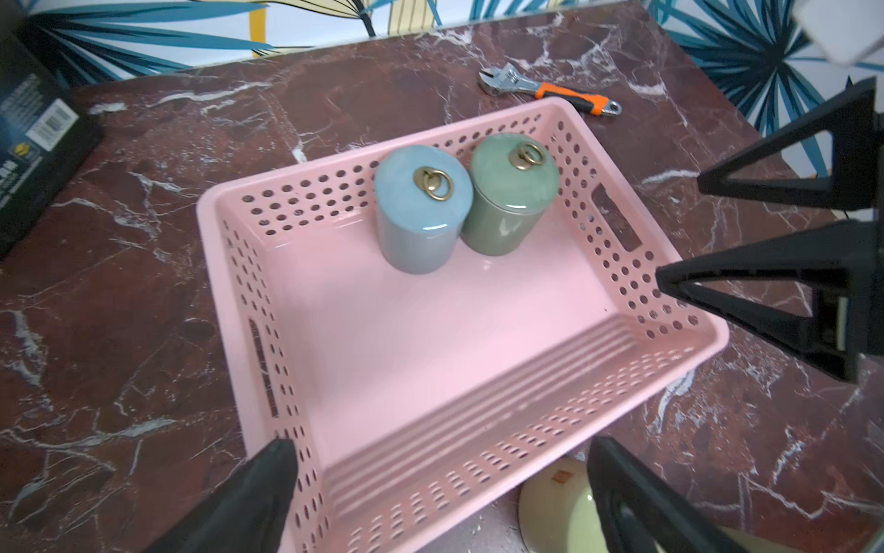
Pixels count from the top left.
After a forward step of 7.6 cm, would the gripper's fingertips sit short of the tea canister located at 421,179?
Yes.
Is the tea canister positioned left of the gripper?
Yes.
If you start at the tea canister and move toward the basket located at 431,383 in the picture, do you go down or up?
down
